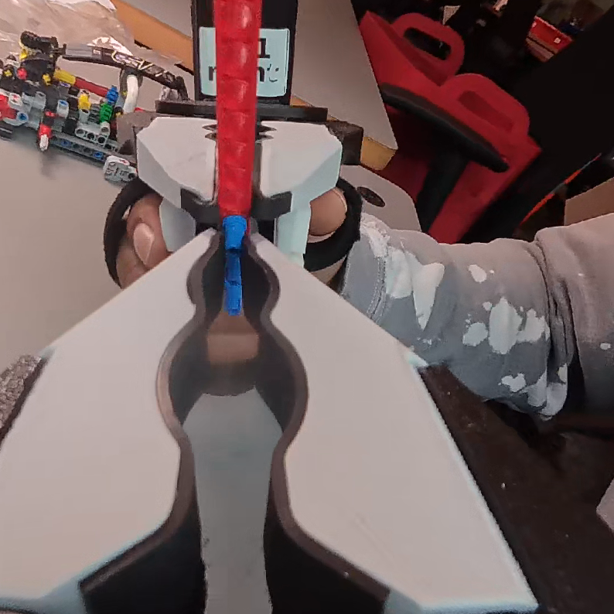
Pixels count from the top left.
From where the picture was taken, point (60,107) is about 16.6 inches away.
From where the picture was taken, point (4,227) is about 13.6 inches away.
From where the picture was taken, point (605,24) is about 53.1 inches away.
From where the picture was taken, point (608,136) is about 43.3 inches away.
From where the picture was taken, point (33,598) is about 2.4 inches away.
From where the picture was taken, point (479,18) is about 193.9 inches away.
